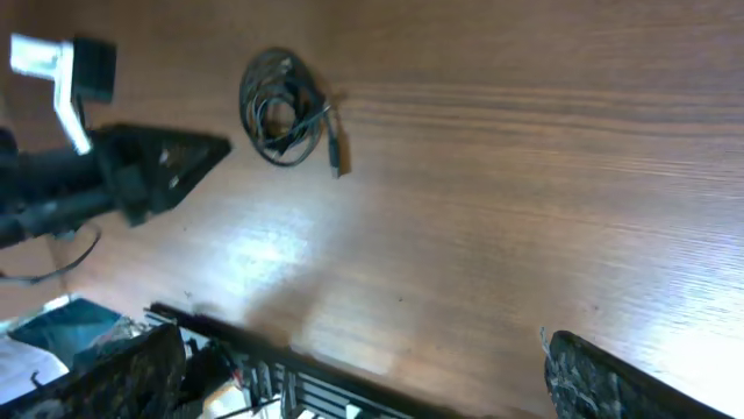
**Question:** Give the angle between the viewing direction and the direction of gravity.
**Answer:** 33 degrees

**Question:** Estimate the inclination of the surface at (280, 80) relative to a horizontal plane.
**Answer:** 5 degrees

